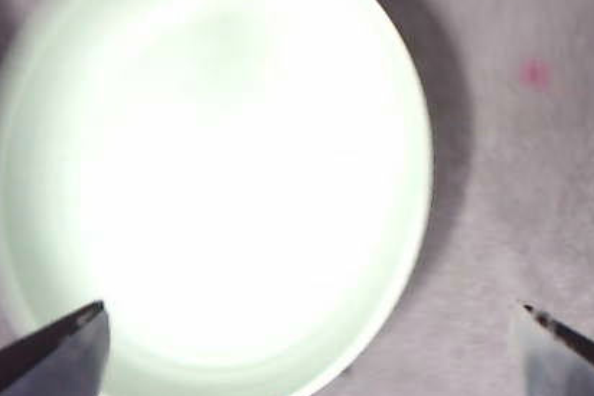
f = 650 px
The green plate at (204, 169) lies to the gripper's left.
Along the tool axis, the green plate at (204, 169) sits beyond the tool tip by 153 mm.
